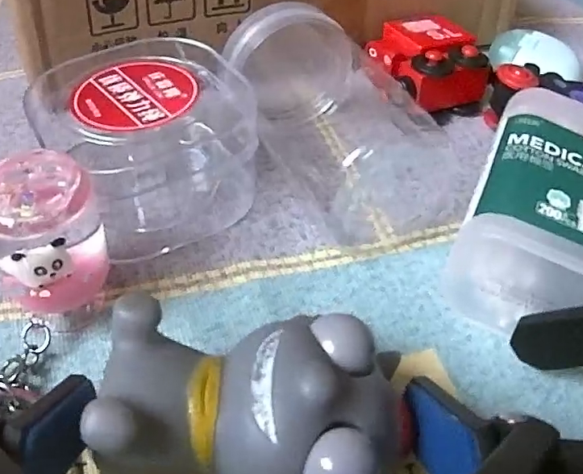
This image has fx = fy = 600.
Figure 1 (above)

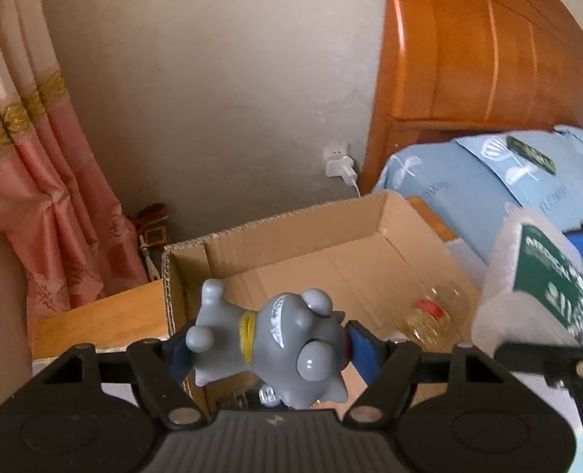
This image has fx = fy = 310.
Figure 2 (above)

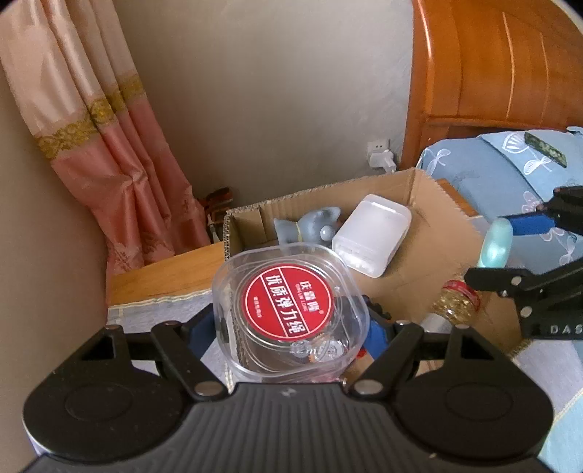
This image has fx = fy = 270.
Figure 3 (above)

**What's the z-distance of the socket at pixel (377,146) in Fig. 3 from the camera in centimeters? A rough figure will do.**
Around 88 cm.

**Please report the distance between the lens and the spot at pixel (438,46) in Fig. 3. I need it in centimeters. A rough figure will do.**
I'd say 46 cm.

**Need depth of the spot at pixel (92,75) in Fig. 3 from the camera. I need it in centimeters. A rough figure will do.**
It's about 29 cm away.

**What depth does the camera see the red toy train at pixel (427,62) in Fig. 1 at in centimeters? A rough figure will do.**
Somewhere near 24 cm.

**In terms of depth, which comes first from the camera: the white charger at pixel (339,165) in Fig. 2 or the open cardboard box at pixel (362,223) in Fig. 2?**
The closer one is the open cardboard box.

